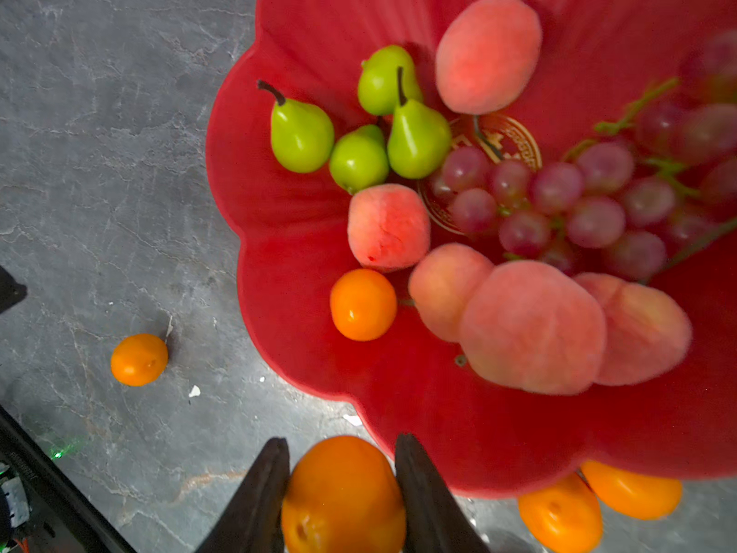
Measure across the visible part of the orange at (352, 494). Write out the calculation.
Actual size: about 2.8 cm
Opposite edges: (285, 494), (400, 494)
Apparent size = 400 - 285 = 115 px
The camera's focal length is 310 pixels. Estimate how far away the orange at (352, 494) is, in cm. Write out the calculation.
Distance = focal length * actual size / apparent size = 310 * 2.8 / 115 = 7.5 cm
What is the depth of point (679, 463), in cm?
10.1
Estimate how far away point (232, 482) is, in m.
0.212
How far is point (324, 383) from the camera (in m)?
0.139
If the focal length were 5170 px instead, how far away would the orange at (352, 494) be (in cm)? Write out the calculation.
Distance = focal length * actual size / apparent size = 5170 * 2.8 / 115 = 125.9 cm
